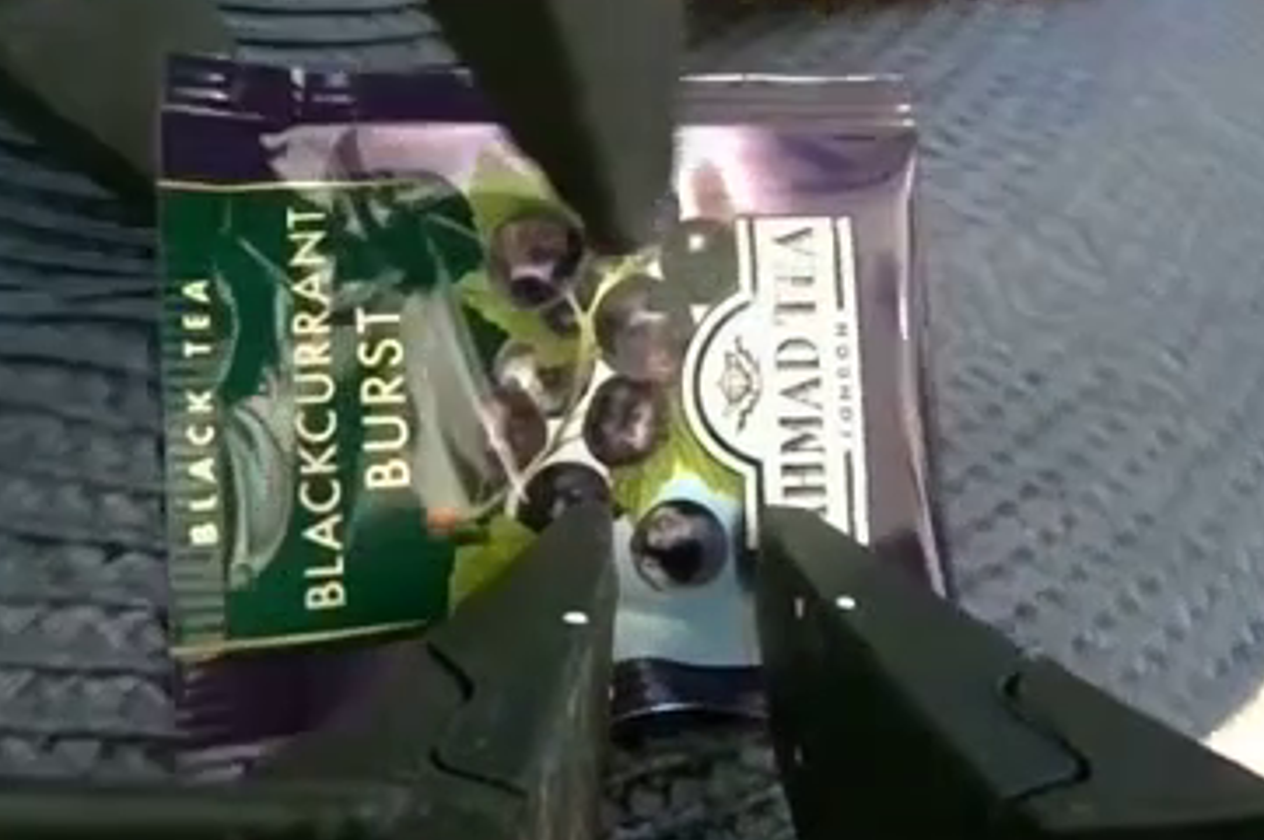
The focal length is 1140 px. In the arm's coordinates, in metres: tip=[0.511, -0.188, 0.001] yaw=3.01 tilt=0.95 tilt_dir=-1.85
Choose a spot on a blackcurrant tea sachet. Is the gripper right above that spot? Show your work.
Blackcurrant tea sachet: pixel (470, 390)
Spot straight below the gripper: (653, 561)
Error right in the picture ≈ -0.019 m
Error up in the picture ≈ 0.010 m
Picture right, in the arm's axes = (cos(yaw), sin(yaw)) = (cos(3.01), sin(3.01)) = (-0.991, 0.131)
Picture up, in the arm's axes = (-sin(yaw), cos(yaw)) = (-0.131, -0.991)
Move = error right × picture right + error up × picture up = -0.019 × (-0.991, 0.131) + 0.010 × (-0.131, -0.991) = (0.018, -0.012) m
Target = tip + move = (0.511, -0.188) + (0.018, -0.012) = (0.529, -0.200) m
Distance to move = √(0.018² + (-0.012)²) = 0.022 m
Lined up (within 0.02 m)? 0.022 ≥ 0.02, so no
